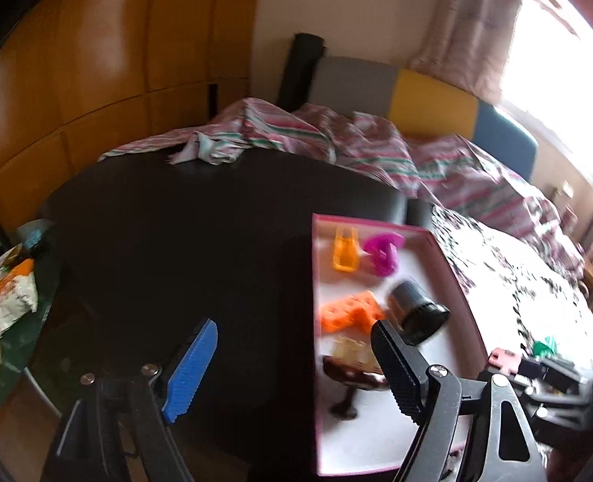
[request] Between pixel (142, 92) and pixel (231, 191), which is further from where the shot was taken?
[reply] Pixel (142, 92)
[request] Depth to pixel (374, 401), please.
[reply] Approximately 16.8 centimeters
[request] I need the actual distance from pixel (231, 191) to pixel (142, 92), not the on-screen one.
[reply] Approximately 75.0 centimeters
[request] Give me the depth of pixel (495, 246).
[reply] Approximately 40.0 centimeters
